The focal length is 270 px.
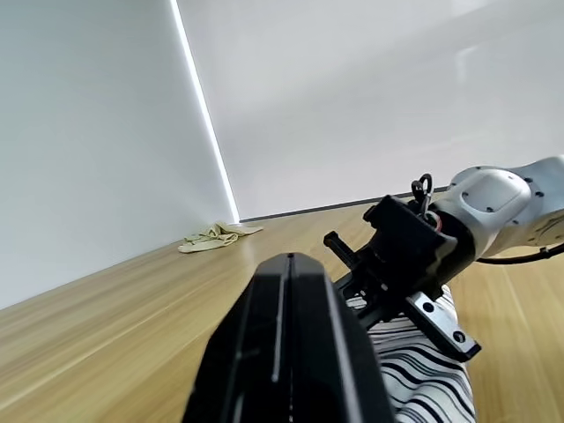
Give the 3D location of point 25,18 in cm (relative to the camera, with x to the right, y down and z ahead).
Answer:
(-59.9, -49.0, 58.7)

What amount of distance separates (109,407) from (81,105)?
29.66 inches

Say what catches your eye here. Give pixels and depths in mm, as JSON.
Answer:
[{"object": "small crumpled pale cloth", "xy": [216, 236], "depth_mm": 797}]

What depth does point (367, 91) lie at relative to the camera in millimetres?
728

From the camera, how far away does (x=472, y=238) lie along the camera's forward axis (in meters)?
0.188

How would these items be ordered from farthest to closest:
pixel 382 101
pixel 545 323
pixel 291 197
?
1. pixel 291 197
2. pixel 382 101
3. pixel 545 323

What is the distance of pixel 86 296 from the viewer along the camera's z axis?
54.8cm

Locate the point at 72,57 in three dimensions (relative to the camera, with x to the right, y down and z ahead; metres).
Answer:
(-0.539, -0.437, 0.666)

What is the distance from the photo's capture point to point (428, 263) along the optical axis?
0.168m

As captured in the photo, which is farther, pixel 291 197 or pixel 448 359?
pixel 291 197

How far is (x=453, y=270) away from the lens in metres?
0.193

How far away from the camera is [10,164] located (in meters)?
0.569

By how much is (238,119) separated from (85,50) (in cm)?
42.8

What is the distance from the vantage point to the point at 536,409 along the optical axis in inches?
5.85

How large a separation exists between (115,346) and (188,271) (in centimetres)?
23.6

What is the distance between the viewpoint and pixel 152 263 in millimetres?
701

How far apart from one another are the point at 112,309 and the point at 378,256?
45.8cm

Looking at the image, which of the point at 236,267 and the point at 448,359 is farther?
the point at 236,267
